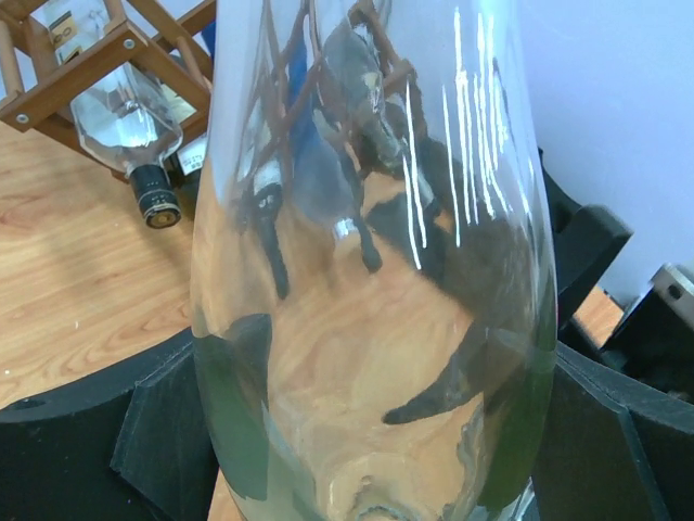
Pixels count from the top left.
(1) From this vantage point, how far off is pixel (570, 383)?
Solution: 0.09 metres
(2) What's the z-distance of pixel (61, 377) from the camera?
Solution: 0.43 metres
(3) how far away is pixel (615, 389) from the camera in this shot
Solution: 0.09 metres
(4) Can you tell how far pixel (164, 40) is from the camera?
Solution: 0.50 metres
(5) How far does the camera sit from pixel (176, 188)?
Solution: 0.49 metres
